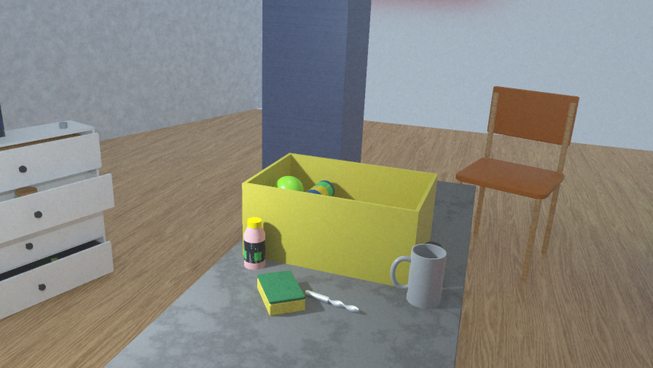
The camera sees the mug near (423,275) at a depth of 1.01 meters.
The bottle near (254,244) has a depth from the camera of 1.13 meters.
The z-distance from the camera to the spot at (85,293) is 2.34 meters.
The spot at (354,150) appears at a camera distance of 2.62 meters.
